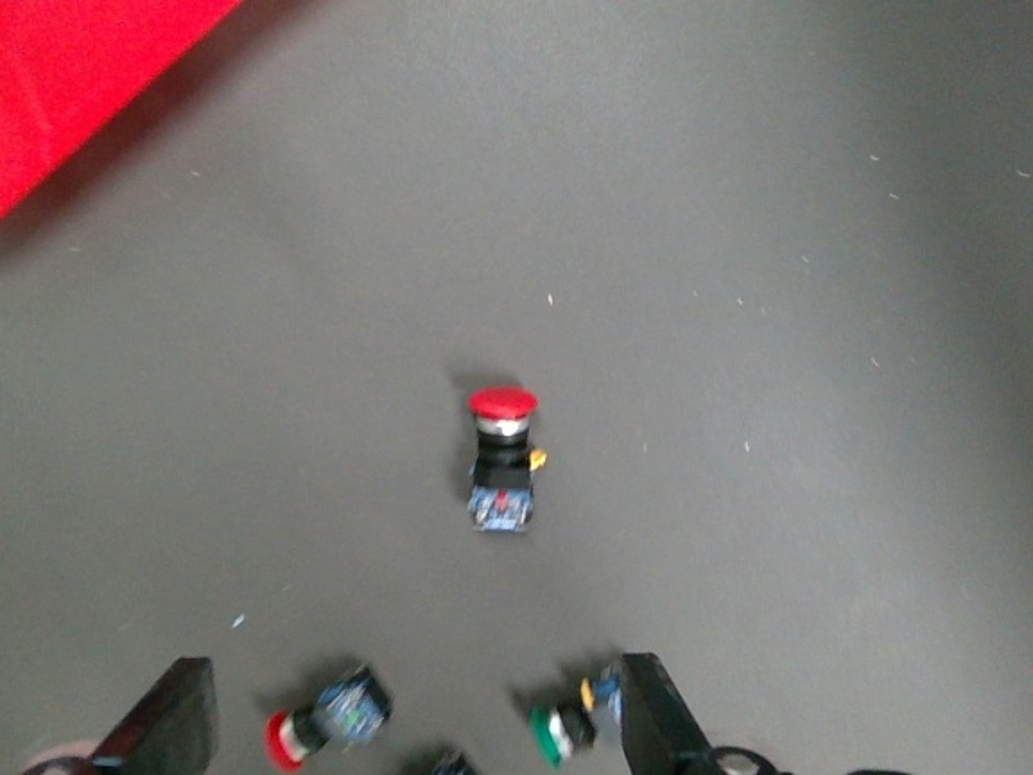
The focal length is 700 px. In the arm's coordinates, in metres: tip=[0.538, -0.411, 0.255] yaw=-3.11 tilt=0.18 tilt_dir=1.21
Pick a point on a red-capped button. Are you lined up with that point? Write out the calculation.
Red-capped button: at (501, 404)
Going straight down, the gripper lands at: (474, 440)
Offset right in the picture ≈ 0.016 m
Offset up in the picture ≈ 0.024 m
Picture right, in the arm's axes = (cos(yaw), sin(yaw)) = (cos(-3.11), sin(-3.11)) = (-1.000, -0.032)
Picture up, in the arm's axes = (-sin(yaw), cos(yaw)) = (0.032, -1.000)
Move = offset right × picture right + offset up × picture up = 0.016 × (-1.000, -0.032) + 0.024 × (0.032, -1.000) = (-0.015, -0.025) m
New position = tip + move = (0.538, -0.411) + (-0.015, -0.025) = (0.523, -0.436) m
Length of the move = √((-0.015)² + (-0.025)²) = 0.029 m
Lined up (within 0.02 m)? 0.029 ≥ 0.02, so no
